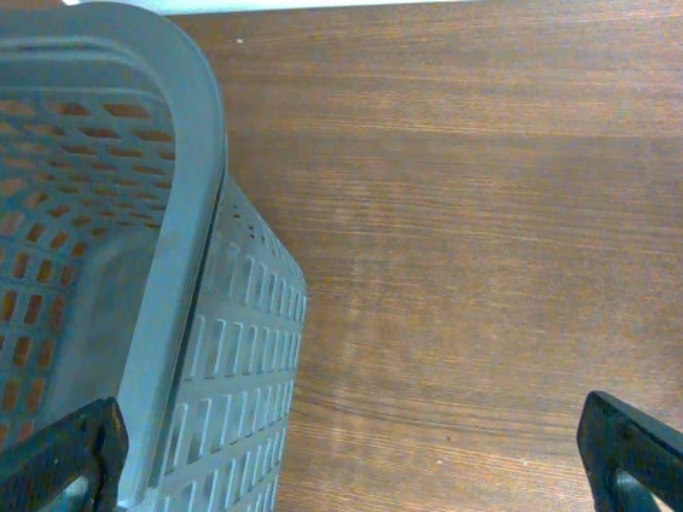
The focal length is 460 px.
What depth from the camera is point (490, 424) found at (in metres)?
0.372

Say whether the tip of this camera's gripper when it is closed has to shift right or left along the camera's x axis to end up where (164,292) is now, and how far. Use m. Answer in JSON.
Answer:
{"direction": "left", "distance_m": 0.058}

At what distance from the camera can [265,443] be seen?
329mm

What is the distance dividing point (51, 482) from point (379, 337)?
0.347 metres

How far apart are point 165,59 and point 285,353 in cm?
24.1

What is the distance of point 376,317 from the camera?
0.415 meters

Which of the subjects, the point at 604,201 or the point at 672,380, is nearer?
the point at 672,380

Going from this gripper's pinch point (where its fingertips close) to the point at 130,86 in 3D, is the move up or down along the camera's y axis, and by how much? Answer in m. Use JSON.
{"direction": "up", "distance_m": 0.107}

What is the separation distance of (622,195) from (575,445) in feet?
0.698

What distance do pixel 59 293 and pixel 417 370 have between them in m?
0.337

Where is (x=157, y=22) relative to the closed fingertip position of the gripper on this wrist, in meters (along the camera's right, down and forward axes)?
(-0.071, -0.121, 0.078)

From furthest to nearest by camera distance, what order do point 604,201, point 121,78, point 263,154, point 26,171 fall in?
1. point 263,154
2. point 604,201
3. point 26,171
4. point 121,78

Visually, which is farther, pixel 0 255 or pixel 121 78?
pixel 0 255

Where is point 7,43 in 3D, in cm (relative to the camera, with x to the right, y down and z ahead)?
(-13.5, -8.6, 19.0)

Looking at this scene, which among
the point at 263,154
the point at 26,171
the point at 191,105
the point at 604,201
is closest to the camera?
the point at 191,105

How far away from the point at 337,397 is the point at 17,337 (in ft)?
0.894

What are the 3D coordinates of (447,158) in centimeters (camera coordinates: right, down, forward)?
(10.0, -9.2, 43.4)

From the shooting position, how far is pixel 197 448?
0.660 ft

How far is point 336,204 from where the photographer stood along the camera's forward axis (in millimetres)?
450

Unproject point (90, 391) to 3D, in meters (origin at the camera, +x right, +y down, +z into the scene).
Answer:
(-0.234, 0.127, 0.435)

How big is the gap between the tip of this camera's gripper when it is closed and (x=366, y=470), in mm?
327

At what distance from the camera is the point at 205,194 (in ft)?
0.508

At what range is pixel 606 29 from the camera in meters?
0.427

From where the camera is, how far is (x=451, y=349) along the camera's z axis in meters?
0.393

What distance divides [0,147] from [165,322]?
24.1 centimetres

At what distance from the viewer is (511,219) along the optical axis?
40.7 cm
